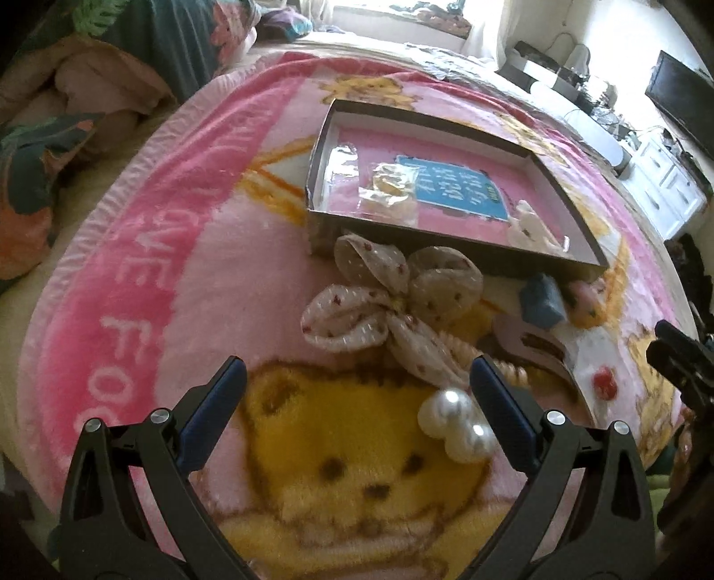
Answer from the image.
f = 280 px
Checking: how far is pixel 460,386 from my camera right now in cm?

12.8 cm.

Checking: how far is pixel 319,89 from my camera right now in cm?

39.9 cm.

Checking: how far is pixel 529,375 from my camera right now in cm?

14.3 cm.

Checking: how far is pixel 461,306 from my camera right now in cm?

15.4 cm.

